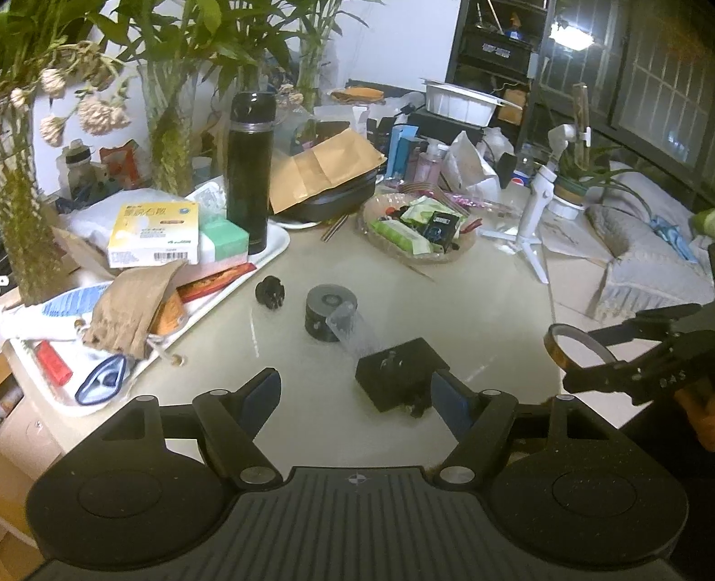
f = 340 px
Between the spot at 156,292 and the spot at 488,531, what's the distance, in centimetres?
Close to 32.7 centimetres.
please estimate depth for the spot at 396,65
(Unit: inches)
The spot at 396,65 sits about 48.8 inches away.
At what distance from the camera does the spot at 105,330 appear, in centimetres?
25.2 centimetres from the camera.
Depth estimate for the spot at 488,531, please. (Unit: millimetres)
That's 43 millimetres.
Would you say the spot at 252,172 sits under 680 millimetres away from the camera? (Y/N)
Y
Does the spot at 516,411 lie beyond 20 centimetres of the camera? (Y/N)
N
